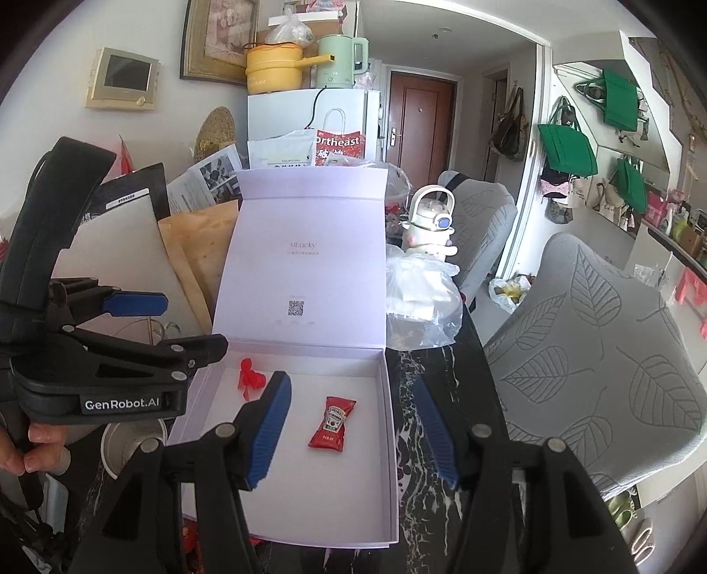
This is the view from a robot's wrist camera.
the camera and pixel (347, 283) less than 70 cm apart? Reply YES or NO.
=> YES
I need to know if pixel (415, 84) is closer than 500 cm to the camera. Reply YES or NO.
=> YES
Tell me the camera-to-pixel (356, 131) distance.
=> The camera is 85.1 cm from pixel (356, 131).
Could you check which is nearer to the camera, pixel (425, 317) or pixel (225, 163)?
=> Looks like pixel (425, 317).
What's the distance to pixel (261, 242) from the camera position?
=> Roughly 36.0 cm.
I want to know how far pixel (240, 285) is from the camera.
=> It's about 33.9 cm away.
